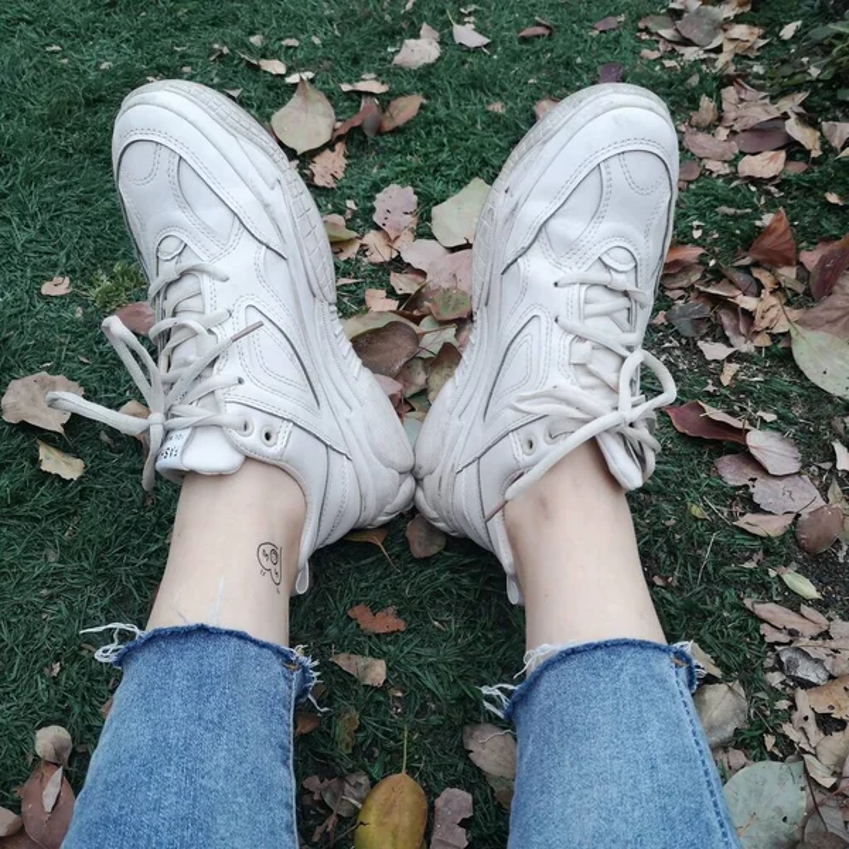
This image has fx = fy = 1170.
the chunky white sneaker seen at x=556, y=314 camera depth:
55.8 cm
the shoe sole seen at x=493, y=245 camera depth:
59.2 cm
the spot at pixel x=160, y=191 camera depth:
58.4 cm
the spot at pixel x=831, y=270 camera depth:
63.6 cm
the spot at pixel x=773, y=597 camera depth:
56.5 cm
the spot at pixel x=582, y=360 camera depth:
54.0 cm
